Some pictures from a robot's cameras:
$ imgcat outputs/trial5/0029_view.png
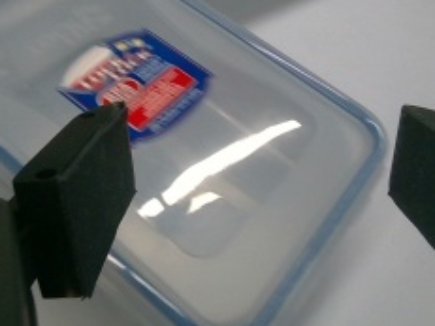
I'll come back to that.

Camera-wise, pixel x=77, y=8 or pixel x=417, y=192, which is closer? pixel x=417, y=192
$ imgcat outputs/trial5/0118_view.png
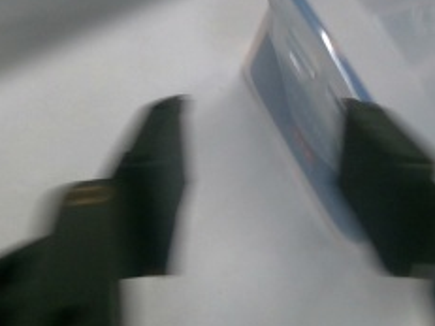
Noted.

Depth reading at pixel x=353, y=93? 13.6 cm
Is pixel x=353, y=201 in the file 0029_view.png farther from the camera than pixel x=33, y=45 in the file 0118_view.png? no
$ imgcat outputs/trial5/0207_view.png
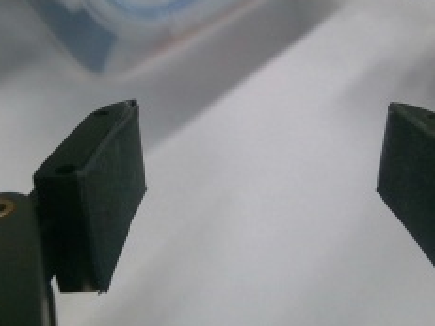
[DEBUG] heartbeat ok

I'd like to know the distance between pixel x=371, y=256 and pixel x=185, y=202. 9.0 cm
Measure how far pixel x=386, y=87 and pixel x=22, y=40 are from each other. 20.6 cm
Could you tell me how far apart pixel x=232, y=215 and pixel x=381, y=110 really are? 12.0 cm
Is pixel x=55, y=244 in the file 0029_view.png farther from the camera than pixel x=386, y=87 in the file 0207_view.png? no
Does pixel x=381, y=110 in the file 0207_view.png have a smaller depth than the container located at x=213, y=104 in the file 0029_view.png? no
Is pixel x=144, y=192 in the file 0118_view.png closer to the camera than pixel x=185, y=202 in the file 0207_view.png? yes
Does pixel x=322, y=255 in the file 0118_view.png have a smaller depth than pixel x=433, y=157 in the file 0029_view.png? no
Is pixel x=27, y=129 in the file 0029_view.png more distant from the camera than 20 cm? no
